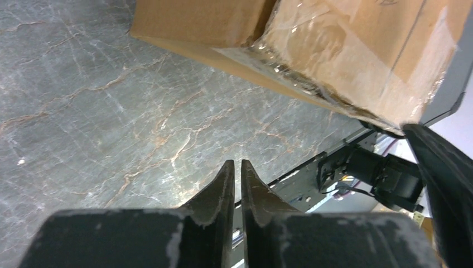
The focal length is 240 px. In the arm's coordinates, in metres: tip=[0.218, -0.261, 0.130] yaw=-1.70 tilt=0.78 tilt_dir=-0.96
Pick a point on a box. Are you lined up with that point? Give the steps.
Box: at (352, 55)
Where the gripper would land if it went straight down: (165, 116)
Offset right in the picture ≈ 0.036 m
Offset up in the picture ≈ 0.065 m
Picture right, in the arm's axes = (cos(yaw), sin(yaw)) = (cos(-1.70), sin(-1.70)) = (-0.129, -0.992)
Picture up, in the arm's axes = (-sin(yaw), cos(yaw)) = (0.992, -0.129)
Move = offset right × picture right + offset up × picture up = 0.036 × (-0.129, -0.992) + 0.065 × (0.992, -0.129) = (0.060, -0.044) m
Goal = tip + move = (0.218, -0.261) + (0.060, -0.044) = (0.278, -0.305) m
Distance to move = √(0.060² + (-0.044)²) = 0.074 m
Lined up (within 0.02 m)? 0.074 ≥ 0.02, so no
